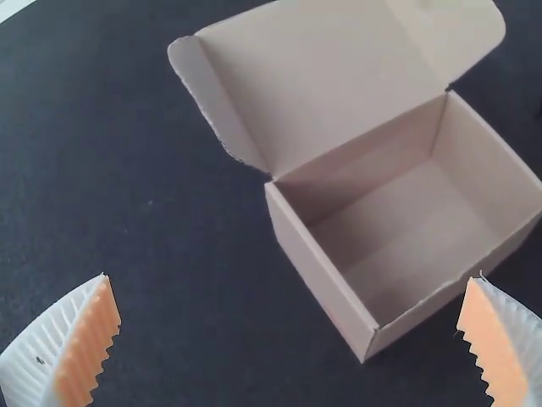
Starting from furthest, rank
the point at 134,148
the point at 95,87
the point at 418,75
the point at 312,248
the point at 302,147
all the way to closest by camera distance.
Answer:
the point at 95,87
the point at 134,148
the point at 418,75
the point at 302,147
the point at 312,248

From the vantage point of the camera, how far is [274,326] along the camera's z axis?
0.357m

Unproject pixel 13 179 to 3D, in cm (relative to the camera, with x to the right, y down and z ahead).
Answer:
(-32.7, -3.8, 45.3)

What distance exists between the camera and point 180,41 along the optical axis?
272 millimetres

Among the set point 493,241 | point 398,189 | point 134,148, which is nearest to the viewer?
point 493,241

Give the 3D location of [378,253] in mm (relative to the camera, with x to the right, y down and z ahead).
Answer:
(71, 35, 380)

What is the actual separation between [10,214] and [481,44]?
1.608 ft

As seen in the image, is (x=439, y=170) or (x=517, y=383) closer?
(x=517, y=383)

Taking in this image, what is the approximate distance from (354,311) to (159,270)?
18.9 cm

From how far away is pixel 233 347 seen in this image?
1.145ft

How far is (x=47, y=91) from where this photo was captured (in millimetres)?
529

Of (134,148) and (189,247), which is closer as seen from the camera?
(189,247)

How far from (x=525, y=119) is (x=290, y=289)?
0.318 m

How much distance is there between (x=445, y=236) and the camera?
0.384 meters

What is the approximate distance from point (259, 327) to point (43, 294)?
0.211 meters

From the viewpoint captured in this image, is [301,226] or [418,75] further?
[418,75]

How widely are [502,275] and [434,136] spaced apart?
0.138 meters

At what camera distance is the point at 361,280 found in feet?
1.213

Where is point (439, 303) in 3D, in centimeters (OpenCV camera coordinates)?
(10.6, 6.5, 31.6)

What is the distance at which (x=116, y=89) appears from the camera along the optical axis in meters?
0.512

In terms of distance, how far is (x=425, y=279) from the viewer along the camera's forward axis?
1.201 ft

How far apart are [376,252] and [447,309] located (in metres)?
0.078

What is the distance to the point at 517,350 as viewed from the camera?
0.090m
